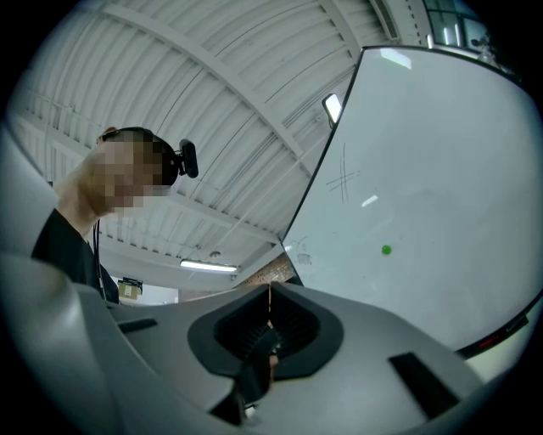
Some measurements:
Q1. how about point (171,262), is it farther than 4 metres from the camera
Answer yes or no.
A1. No

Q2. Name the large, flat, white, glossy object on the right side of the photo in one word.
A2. Whiteboard

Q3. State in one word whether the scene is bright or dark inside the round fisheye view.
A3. Bright

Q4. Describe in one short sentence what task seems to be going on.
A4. A gripper seems to be working near a whiteboard, perhaps to handle the round green item on it.

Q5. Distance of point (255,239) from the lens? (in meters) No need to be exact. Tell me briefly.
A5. Looking through the camera, point (255,239) is about 3.0 metres away.

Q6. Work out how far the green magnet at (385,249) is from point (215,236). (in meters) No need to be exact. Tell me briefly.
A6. The real-world distance between the green magnet at (385,249) and point (215,236) is approximately 2.6 metres.

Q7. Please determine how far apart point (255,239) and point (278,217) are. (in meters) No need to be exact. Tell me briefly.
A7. A string stretched from point (255,239) to point (278,217) would measure 0.8 metres.

